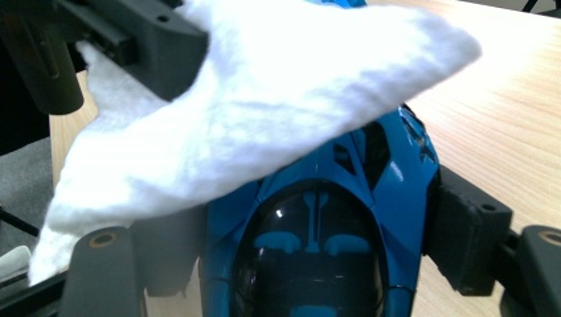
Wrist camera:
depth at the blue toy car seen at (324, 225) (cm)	7.2
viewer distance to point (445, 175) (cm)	8.1
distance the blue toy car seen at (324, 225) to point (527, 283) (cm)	4.1
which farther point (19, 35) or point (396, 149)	point (19, 35)
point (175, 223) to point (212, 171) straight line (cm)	1.8
